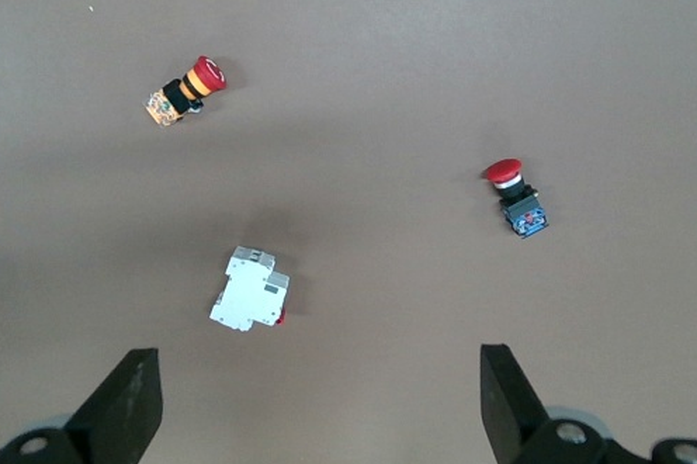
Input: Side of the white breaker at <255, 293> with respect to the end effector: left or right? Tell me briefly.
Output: Left, no doubt.
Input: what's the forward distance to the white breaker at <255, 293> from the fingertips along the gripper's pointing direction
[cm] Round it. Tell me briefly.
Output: It's 39 centimetres.
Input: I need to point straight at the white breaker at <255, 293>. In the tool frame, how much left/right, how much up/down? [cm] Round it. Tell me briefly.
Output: Go 9 centimetres left and 13 centimetres down.
